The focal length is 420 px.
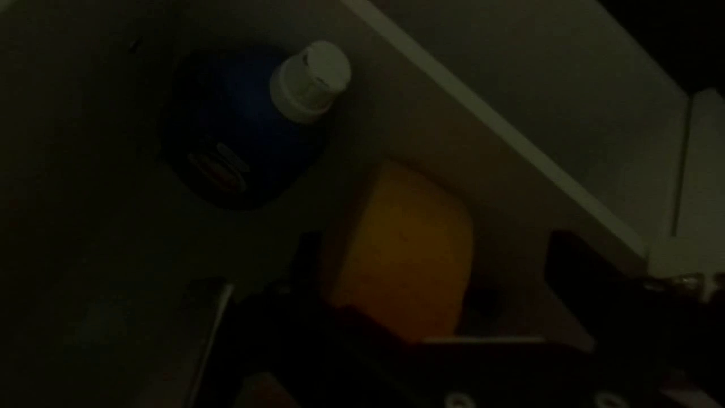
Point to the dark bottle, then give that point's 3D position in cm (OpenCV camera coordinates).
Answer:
(243, 125), at (-4.7, -3.1, 16.5)

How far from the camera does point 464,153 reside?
0.168m

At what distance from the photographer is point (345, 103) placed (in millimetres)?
176

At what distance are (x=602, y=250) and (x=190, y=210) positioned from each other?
9.56 inches

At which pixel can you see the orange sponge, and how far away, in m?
(405,250), 0.167 m

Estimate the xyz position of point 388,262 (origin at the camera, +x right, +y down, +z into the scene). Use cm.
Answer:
(1.1, 2.3, 16.4)

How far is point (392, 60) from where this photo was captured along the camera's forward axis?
150mm

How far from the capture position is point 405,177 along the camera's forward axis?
0.180 metres

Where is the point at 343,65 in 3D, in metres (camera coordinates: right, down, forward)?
(-0.006, -0.050, 0.148)

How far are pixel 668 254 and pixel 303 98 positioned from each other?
14.7cm

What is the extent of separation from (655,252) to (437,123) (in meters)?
0.098

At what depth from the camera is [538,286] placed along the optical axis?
0.213 meters

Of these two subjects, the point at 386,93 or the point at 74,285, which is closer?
the point at 386,93

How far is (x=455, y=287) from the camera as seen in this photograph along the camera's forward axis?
0.170 meters

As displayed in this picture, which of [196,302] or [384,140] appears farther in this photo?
[384,140]

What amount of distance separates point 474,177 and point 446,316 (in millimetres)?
59

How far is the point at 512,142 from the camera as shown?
0.153 meters

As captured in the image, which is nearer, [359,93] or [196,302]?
[196,302]

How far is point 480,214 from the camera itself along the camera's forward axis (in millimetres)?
192
